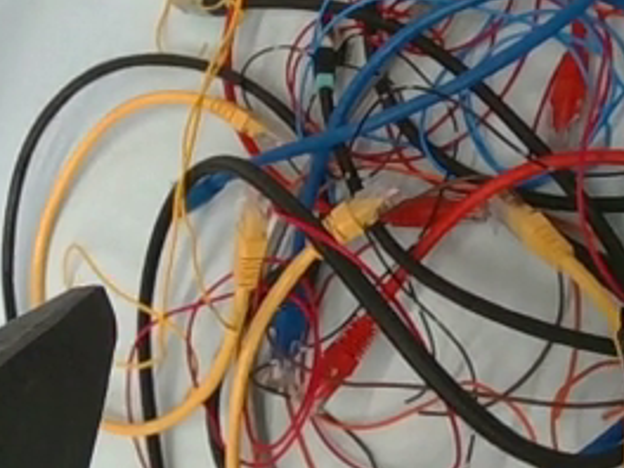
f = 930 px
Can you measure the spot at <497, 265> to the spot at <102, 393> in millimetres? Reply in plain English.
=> I'd say 244 mm.
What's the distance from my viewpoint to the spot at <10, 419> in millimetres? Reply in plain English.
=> 112 mm from the camera.
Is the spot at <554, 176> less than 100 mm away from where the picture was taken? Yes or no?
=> no
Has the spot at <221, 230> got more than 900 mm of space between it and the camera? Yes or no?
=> no
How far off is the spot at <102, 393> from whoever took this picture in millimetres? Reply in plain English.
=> I'd say 149 mm.
